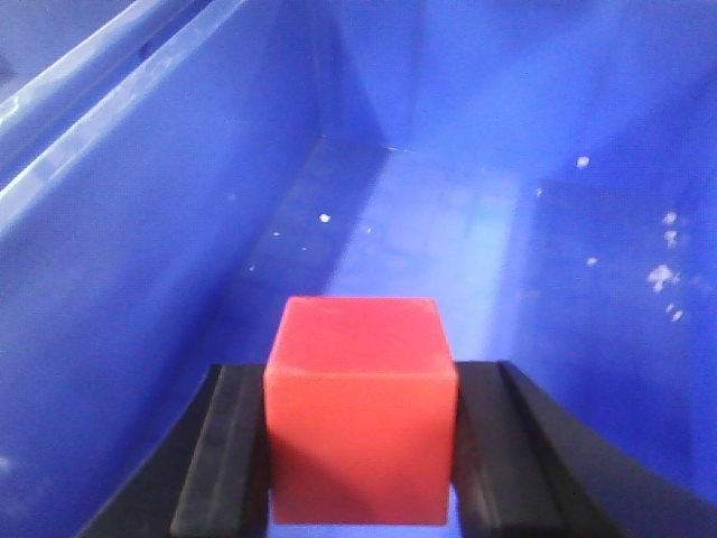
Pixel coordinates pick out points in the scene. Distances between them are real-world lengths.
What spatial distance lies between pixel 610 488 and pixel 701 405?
31.6cm

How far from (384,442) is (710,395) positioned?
305 millimetres

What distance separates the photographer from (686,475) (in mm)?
310

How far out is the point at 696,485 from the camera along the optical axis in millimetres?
307

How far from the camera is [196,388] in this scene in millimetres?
343

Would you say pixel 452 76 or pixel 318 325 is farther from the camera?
pixel 452 76

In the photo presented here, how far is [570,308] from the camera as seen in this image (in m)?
0.380

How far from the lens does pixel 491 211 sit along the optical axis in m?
0.439

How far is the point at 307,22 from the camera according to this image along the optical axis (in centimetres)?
42.1

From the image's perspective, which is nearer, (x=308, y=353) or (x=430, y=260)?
(x=308, y=353)

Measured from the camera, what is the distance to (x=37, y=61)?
47.9 cm

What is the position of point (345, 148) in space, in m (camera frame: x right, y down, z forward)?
(-0.009, -0.089, 0.488)

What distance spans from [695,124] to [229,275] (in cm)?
34.2

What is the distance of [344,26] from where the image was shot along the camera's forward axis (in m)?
0.420

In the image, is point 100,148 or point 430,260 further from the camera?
point 430,260

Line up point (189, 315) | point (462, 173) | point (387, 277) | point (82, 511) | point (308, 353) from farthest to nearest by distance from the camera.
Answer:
1. point (462, 173)
2. point (387, 277)
3. point (189, 315)
4. point (82, 511)
5. point (308, 353)

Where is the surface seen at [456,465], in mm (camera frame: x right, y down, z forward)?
(18, 38, 99)

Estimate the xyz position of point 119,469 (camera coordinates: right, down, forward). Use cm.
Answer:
(-13.0, 12.1, 30.9)

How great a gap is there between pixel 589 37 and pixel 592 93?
4.2 cm

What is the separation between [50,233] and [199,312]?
139mm

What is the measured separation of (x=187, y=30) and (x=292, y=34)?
11.6 centimetres

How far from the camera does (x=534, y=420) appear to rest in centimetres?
8.7

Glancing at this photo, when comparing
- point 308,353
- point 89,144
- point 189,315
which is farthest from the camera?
point 189,315
